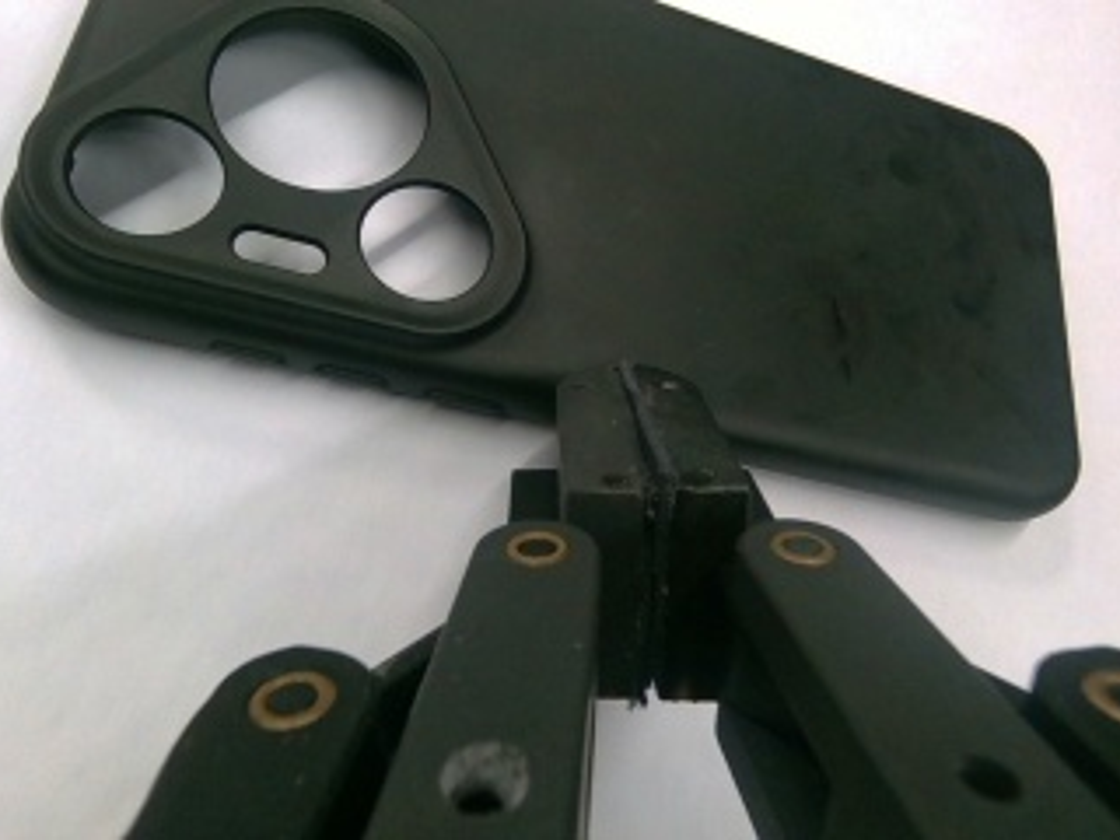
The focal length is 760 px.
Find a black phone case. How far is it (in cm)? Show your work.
Position in the image: (771, 225)
Endpoints: (52, 101), (1063, 309)
Size in pixels = sqrt((1063 - 52)**2 + (309 - 101)**2) = 1032 px
Real size ~ 16.2 cm
Depth = focal length * real size / size in pixels = 760 * 16.2 / 1032 = 11.9 cm
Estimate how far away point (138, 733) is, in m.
0.090
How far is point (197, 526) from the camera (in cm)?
9.8
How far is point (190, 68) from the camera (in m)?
0.103
